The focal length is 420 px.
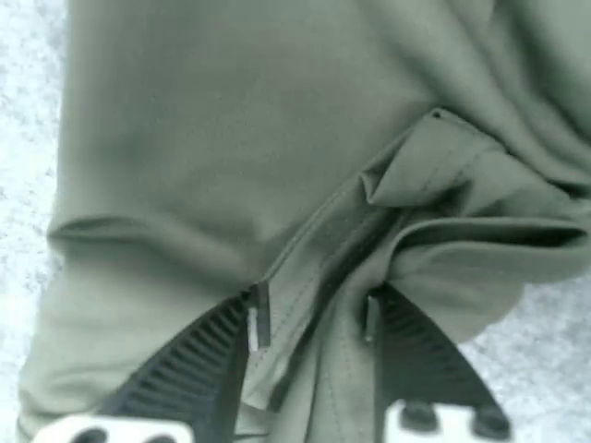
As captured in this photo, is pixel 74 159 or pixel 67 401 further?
pixel 67 401

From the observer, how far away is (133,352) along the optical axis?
15.0cm

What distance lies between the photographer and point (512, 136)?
4.84 inches

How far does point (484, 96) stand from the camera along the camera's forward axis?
0.12m

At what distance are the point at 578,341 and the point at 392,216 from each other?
7.7 centimetres

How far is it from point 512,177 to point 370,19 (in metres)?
0.06

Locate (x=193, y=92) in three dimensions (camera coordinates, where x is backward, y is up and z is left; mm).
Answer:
(-126, 39, 30)

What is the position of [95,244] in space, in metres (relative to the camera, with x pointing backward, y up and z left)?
(-0.142, -0.007, 0.067)

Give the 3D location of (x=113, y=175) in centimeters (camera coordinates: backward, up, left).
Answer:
(-13.4, 1.5, 5.8)

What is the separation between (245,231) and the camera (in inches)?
5.46

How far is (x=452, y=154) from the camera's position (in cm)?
12.3

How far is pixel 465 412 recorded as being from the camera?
8.5cm

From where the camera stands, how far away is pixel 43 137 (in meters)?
0.13

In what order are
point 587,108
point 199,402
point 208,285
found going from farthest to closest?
point 208,285 → point 587,108 → point 199,402

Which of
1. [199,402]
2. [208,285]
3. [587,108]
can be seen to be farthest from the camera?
[208,285]

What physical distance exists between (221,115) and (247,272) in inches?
2.07

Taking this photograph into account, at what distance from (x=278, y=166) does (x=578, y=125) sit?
0.09 m

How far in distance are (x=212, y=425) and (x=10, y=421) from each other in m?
0.14

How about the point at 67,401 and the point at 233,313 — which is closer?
the point at 233,313

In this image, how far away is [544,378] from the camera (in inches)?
5.73

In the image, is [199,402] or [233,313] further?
[233,313]

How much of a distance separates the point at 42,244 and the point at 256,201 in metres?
0.08

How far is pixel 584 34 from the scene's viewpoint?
0.11m
